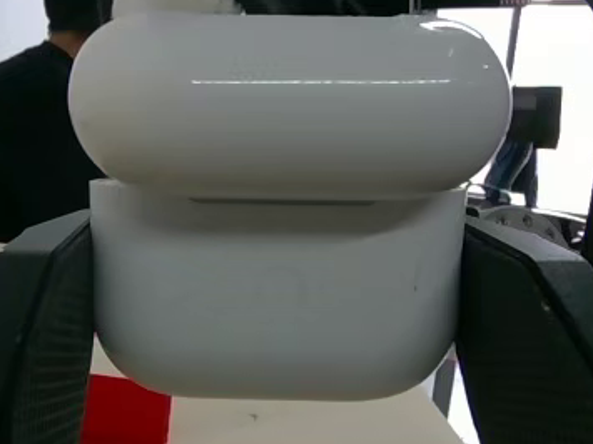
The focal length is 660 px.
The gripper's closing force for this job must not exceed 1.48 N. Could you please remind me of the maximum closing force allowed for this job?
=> The maximum closing force allowed is 1.48 N.
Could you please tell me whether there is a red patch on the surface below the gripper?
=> Yes, there is a red patch on the surface towards the lower left.
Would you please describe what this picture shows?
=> The picture shows a glossy white, rounded object in two parts held between two dark gripper fingers, above a pale surface with a red patch, with people in the background.
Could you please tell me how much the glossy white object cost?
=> I'm sorry, but the photo can't tell me its price.
Camera distance of the white case near [283, 226]?
=> 8.4 centimetres.
